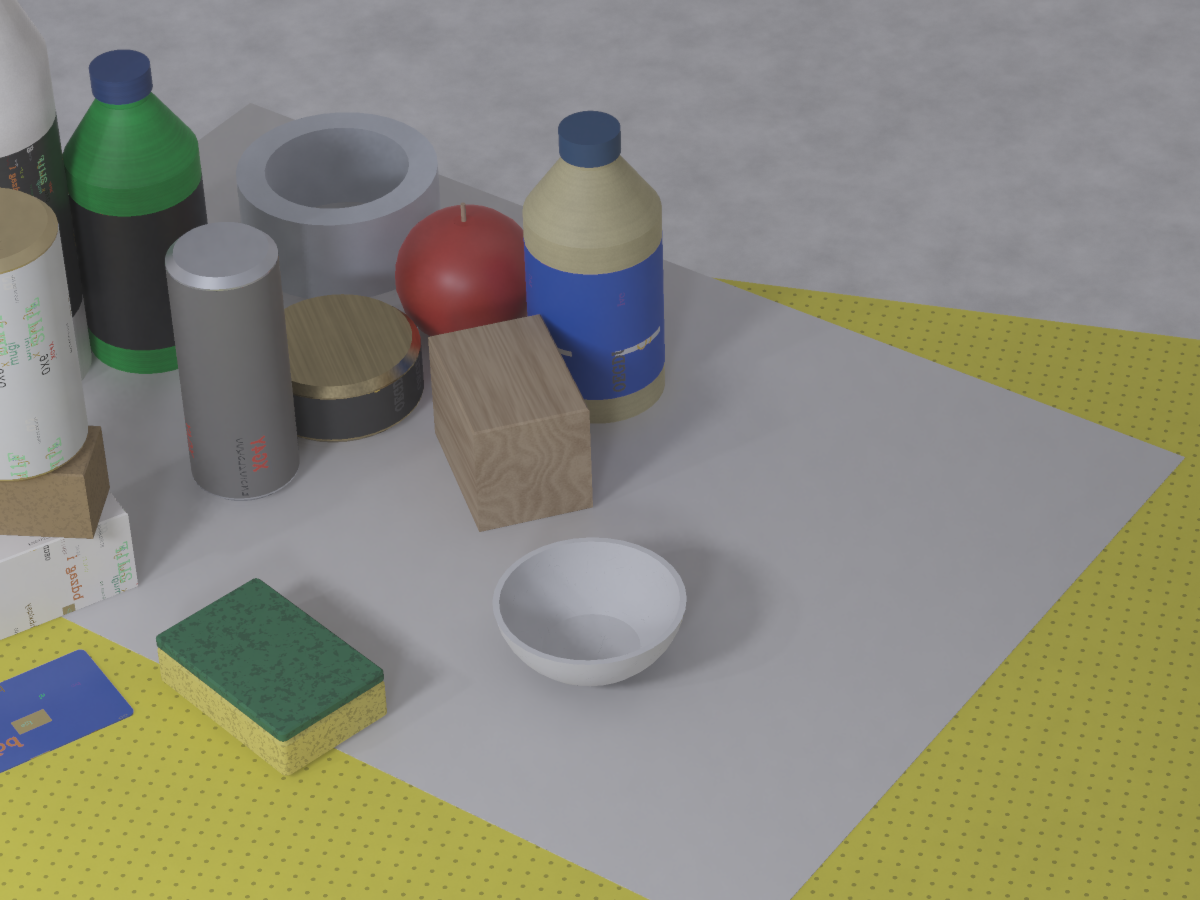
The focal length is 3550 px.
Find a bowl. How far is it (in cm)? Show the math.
Pixel: (589, 609)
Edge pixels: (493, 611), (684, 611)
Apparent size = 684 - 493 = 191 px
True size ≈ 8.7 cm
Depth = focal length · true size / apparent size = 3550 · 8.7 / 191 = 161.7 cm
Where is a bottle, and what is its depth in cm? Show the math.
Pixel: (599, 268)
Edge pixels: (590, 111), (596, 423)
Apparent size = √((596 - 590)² + (423 - 111)²) = 312 px
True size ≈ 16.1 cm
Depth = focal length · true size / apparent size = 3550 · 16.1 / 312 = 183.2 cm
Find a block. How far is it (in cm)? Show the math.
Pixel: (511, 422)
Edge pixels: (490, 324), (533, 519)
Apparent size = √((533 - 490)² + (519 - 324)²) = 200 px
True size ≈ 10.0 cm
Depth = focal length · true size / apparent size = 3550 · 10.0 / 200 = 177.5 cm
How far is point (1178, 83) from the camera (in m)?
3.68
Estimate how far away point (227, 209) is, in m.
1.92
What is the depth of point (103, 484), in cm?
165.1
